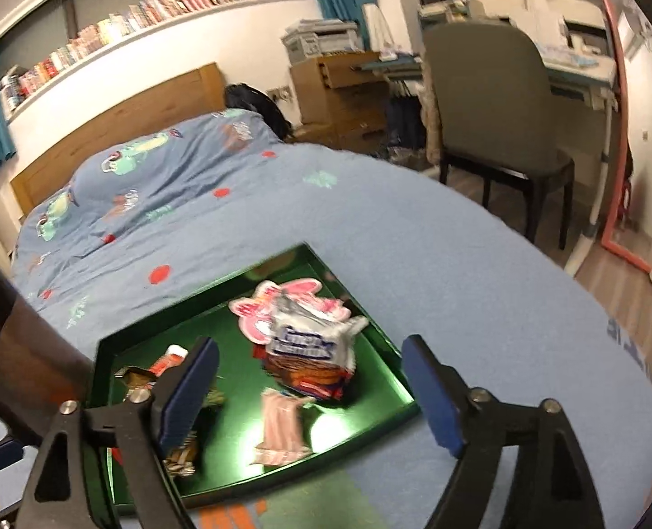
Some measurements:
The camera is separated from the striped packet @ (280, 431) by 16 cm.
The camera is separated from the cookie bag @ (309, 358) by 19 cm.
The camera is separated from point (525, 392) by 15 cm.
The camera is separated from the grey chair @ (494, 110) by 59 cm.
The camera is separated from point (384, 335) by 20 cm.
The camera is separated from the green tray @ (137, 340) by 28 cm.
